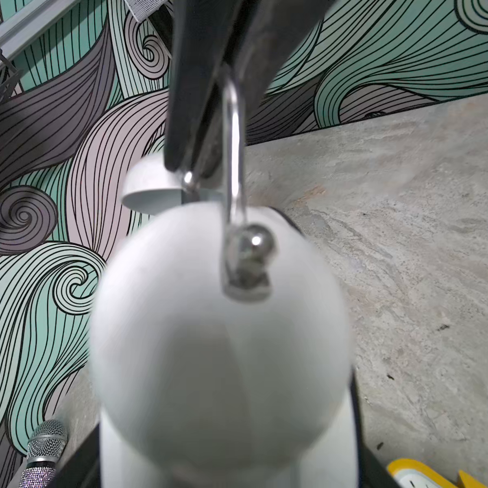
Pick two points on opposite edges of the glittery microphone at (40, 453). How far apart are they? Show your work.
True size ≈ 4.4 cm
Opposite edges: (28, 451), (59, 458)
Apparent size = sqrt((59 - 28)^2 + (458 - 451)^2) = 32 px
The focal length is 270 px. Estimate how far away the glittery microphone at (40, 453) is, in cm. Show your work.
Depth = focal length * true size / apparent size = 270 * 4.4 / 32 = 37.1 cm
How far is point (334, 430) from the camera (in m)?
0.061
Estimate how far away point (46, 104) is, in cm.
45.1
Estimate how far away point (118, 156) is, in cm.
53.7
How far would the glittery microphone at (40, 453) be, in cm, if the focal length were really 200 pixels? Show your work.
Depth = focal length * true size / apparent size = 200 * 4.4 / 32 = 27.5 cm
